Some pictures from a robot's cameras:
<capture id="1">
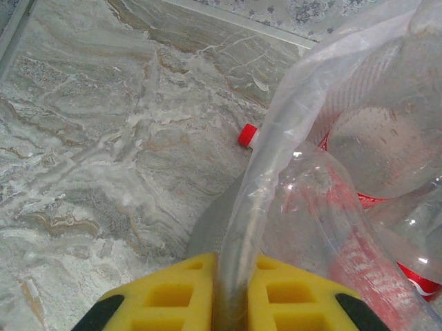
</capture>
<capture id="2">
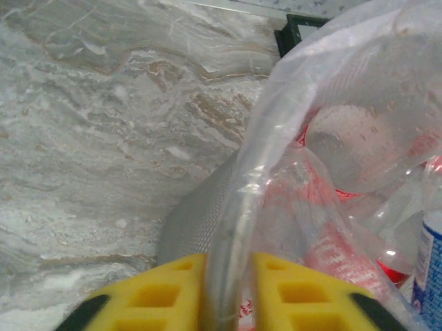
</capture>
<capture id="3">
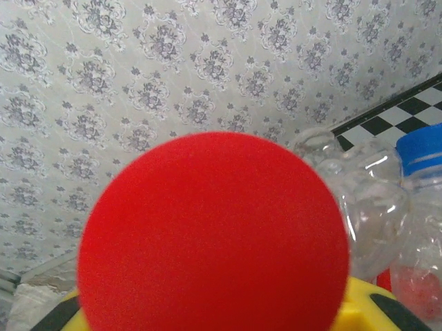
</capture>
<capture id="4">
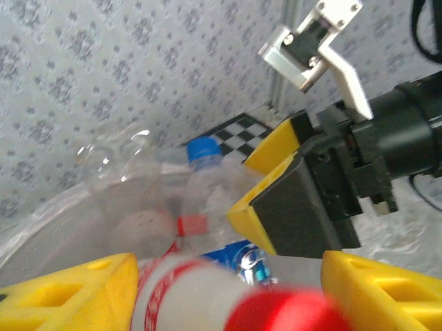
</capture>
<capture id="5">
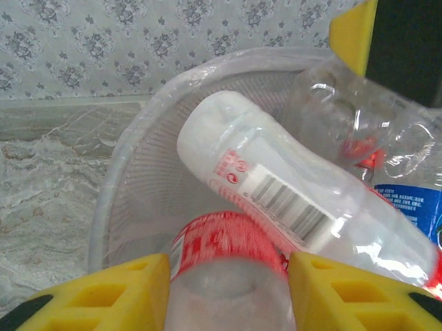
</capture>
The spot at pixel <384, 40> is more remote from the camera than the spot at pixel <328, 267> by 43 mm.
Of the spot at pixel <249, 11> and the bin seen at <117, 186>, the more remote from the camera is the spot at pixel <249, 11>.
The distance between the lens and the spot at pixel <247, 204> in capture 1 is 73 mm.
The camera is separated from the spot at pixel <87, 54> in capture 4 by 474 mm.
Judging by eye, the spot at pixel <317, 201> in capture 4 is 140 mm from the camera.
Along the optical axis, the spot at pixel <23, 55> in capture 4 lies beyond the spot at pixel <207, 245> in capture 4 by 202 mm.
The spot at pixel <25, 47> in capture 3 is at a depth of 346 mm.
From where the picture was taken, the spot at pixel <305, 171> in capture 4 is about 136 mm away.
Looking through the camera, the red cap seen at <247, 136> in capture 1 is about 382 mm away.
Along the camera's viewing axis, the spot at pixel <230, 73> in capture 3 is 456 mm out.
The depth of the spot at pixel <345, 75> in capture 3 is 528 mm.
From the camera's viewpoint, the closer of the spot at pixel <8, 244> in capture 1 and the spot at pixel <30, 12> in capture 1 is the spot at pixel <8, 244> in capture 1.
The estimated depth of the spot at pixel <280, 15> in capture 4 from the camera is 746 mm.
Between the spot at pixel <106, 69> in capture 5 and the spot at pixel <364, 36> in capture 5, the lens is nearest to the spot at pixel <364, 36> in capture 5.
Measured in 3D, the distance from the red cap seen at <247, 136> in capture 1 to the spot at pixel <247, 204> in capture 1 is 314 mm.
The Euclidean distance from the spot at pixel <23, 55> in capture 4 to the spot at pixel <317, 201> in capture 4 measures 489 mm.
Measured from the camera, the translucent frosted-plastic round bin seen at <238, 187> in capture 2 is 75 mm away.
